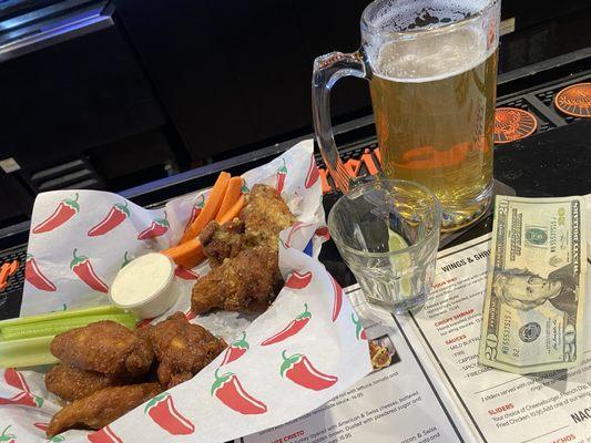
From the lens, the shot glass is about 59.2 cm away.
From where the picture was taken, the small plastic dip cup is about 62.7 cm away.
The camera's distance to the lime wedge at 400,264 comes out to 53.9 cm.
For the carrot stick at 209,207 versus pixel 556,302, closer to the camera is pixel 556,302.
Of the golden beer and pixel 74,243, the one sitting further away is pixel 74,243.
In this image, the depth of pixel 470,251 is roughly 57.6 cm.
